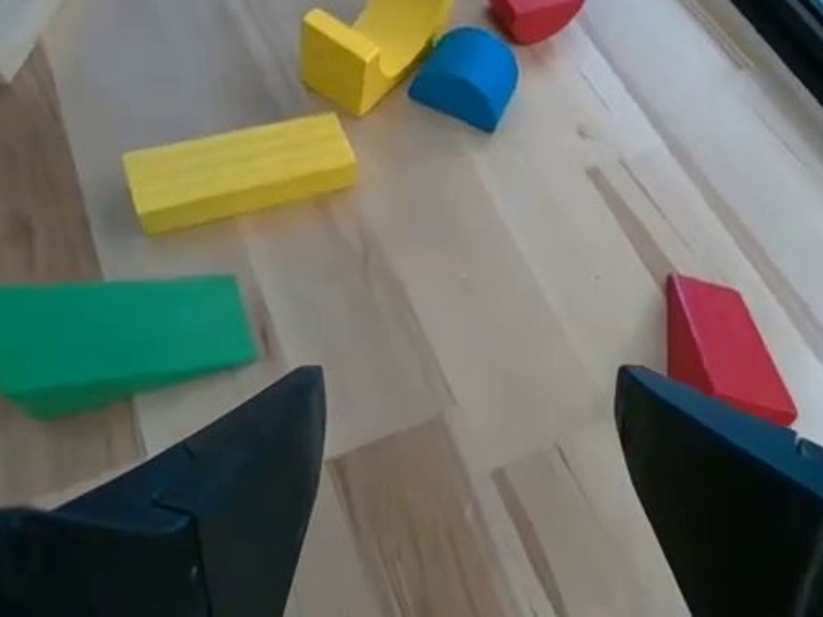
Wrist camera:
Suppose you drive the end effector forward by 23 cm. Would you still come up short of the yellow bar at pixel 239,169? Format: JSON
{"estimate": false}

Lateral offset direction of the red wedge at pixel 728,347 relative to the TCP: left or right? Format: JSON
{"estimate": "right"}

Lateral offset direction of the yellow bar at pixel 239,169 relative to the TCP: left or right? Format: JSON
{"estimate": "left"}

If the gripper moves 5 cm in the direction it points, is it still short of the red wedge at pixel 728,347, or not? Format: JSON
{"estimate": true}

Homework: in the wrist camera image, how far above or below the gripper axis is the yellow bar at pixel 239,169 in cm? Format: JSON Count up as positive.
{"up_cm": 2.3}

